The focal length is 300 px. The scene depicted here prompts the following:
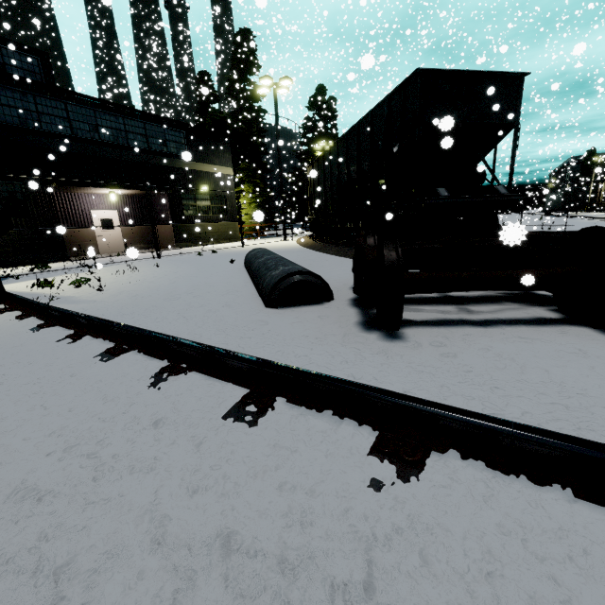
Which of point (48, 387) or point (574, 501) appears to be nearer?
point (574, 501)

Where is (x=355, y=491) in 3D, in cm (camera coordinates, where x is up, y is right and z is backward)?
(-76, 22, -122)

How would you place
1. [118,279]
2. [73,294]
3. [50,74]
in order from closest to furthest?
1. [73,294]
2. [118,279]
3. [50,74]

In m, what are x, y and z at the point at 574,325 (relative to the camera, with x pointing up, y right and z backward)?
(-0.24, 2.80, -3.12)

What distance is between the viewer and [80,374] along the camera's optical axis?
2.34m

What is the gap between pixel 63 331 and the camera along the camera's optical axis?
11.4 ft

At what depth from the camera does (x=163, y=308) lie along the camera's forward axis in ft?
15.5

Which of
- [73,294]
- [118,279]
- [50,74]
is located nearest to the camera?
[73,294]

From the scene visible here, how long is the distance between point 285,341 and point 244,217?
26161 millimetres

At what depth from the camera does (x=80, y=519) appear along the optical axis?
117 cm

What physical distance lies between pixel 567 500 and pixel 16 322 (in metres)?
5.41

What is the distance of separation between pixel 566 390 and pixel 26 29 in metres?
126

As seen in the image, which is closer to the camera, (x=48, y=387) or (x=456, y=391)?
(x=456, y=391)

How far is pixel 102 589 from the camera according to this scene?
934mm

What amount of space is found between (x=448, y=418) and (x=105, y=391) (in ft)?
7.08

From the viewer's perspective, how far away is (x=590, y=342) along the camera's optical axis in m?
2.68

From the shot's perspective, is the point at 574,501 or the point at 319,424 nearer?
the point at 574,501

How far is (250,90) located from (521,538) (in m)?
37.8

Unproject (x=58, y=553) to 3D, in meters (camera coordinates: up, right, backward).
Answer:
(-0.88, -0.85, -1.06)

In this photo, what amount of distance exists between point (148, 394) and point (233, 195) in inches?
933

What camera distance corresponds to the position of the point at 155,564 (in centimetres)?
101

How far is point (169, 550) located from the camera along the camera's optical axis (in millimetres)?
1051

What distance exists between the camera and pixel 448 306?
13.1ft
